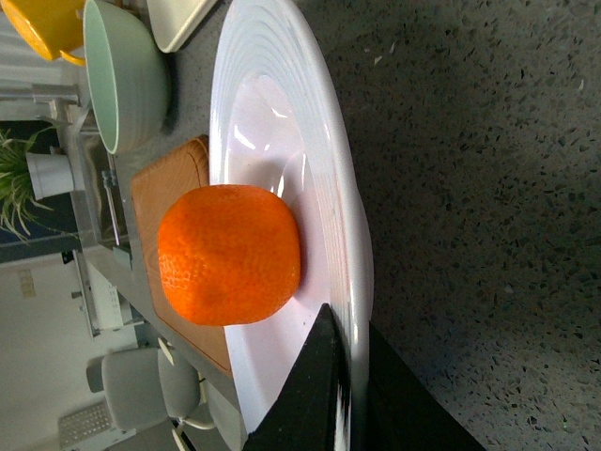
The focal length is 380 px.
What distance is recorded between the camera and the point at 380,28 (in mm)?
148

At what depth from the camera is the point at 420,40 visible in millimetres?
136

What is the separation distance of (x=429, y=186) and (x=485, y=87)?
0.04m

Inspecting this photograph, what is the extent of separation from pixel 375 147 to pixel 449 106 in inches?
1.45

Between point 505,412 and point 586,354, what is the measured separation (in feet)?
0.13

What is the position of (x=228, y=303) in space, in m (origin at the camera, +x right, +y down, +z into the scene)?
(-0.030, 0.030, 0.153)

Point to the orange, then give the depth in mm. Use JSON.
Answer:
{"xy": [227, 255], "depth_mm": 149}

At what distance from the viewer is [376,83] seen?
155 mm

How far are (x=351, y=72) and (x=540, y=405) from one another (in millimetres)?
146

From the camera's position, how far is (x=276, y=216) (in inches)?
6.55

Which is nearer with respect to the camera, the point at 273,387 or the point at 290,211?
the point at 290,211

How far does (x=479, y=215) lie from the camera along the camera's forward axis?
13.0cm

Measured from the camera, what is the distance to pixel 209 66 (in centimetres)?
27.3

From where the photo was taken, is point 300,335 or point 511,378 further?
point 300,335

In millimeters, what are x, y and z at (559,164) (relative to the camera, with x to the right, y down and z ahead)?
(75, -19, 107)

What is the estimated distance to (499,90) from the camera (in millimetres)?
117

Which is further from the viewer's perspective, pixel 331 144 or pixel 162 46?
pixel 162 46

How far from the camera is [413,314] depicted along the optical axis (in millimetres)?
161
